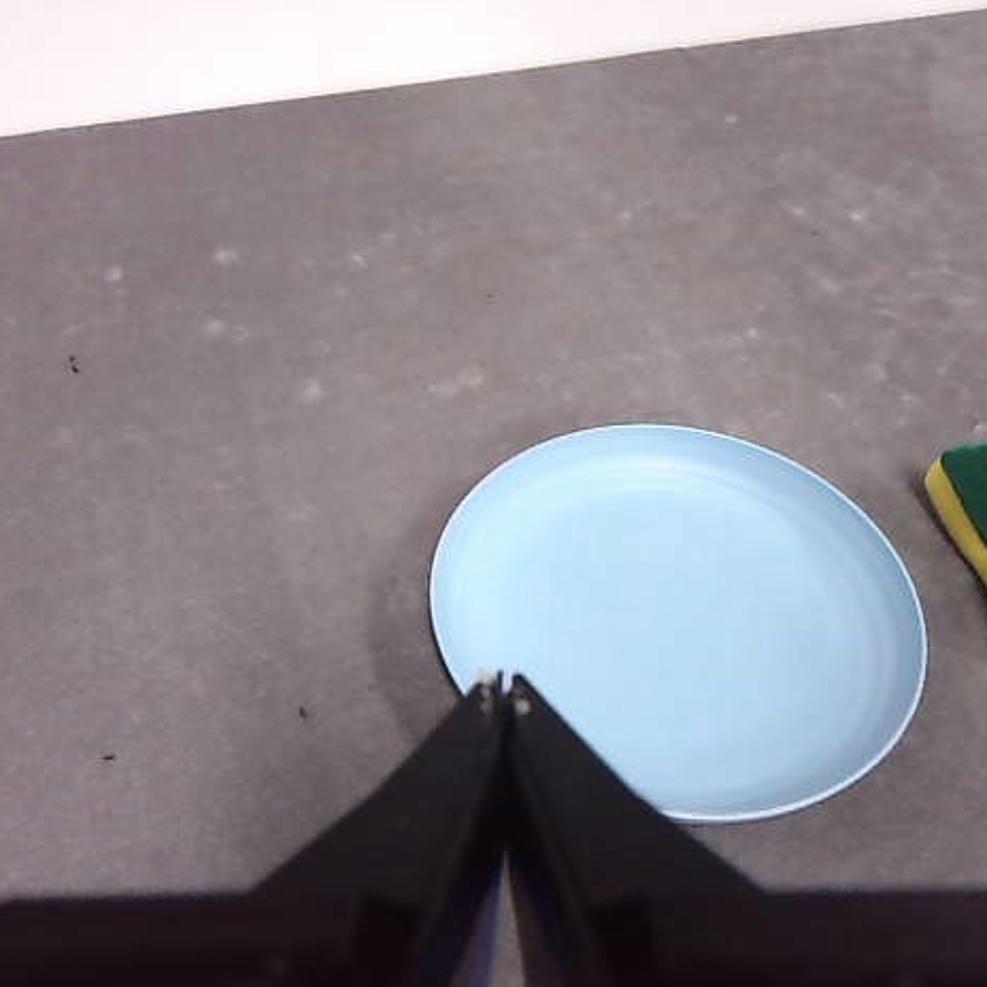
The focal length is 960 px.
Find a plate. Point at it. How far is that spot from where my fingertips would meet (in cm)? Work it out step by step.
Where the fingertips would meet: pixel (503, 707), depth ≈ 13.3 cm
Plate: pixel (703, 605), depth ≈ 42.4 cm
Ahead = object depth - fingertip depth = 42.4 - 13.3 = 29.1 cm
Right of the fingertips ≈ 8.7 cm
Down from the fingertips ≈ 1.4 cm
Straight-line distance = √(ahead² + right² + down²) = √(29.1² + 8.7² + 1.4²) = 30.4 cm
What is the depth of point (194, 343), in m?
0.548
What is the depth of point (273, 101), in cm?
75.4
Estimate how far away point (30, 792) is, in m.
0.361
